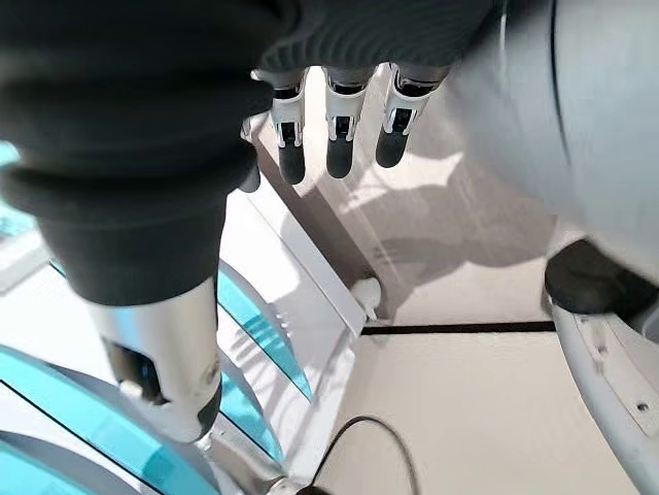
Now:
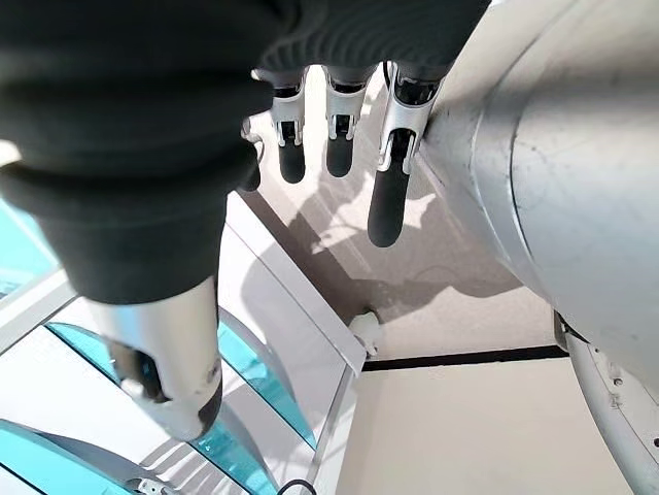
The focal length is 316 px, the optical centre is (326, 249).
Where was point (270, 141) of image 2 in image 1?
hidden
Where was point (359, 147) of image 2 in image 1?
[373, 109]
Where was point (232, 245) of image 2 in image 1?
[238, 204]
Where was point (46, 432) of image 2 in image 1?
[57, 365]
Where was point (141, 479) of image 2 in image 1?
hidden
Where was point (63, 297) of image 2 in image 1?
hidden
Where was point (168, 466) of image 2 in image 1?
hidden
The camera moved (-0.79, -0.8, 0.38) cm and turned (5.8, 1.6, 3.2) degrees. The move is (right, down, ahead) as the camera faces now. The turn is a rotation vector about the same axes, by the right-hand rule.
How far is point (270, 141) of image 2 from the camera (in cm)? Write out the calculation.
Match in image 1: hidden, so can't triangulate
Estimated depth ≈ 76.4 cm
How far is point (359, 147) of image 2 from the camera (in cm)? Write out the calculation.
Match in image 1: (373, 109)
Lens distortion: small
Corrected for the turn = (373, 109) rotated by (-5.8, -1.6, -3.2) degrees = (356, 144)
Disparity in x = 356 - 359 = -3 px, too small to triangulate
Estimated depth ≈ 71.4 cm
